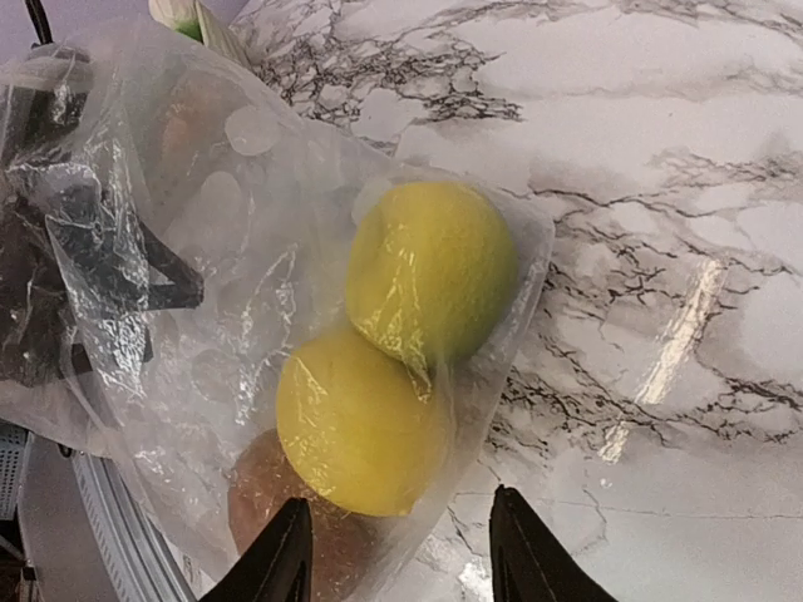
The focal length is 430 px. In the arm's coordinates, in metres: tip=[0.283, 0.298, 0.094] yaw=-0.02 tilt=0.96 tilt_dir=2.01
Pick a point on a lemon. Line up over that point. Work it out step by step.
Lemon: at (360, 423)
Spot straight below the gripper: (508, 487)
Error right in the image: about -0.034 m
Error up in the image: about 0.027 m
Image right, in the arm's axes = (cos(yaw), sin(yaw)) = (cos(-0.02), sin(-0.02)) = (1.000, -0.020)
Image up, in the arm's axes = (-sin(yaw), cos(yaw)) = (0.020, 1.000)
Move = error right * image right + error up * image up = -0.034 * (1.000, -0.020) + 0.027 * (0.020, 1.000) = (-0.033, 0.028) m
New position = tip + move = (0.283, 0.298) + (-0.033, 0.028) = (0.250, 0.326) m
Distance to move = sqrt((-0.033)^2 + 0.028^2) = 0.043 m
Lined up before the move (within 0.02 m)? 0.043 >= 0.02, so no
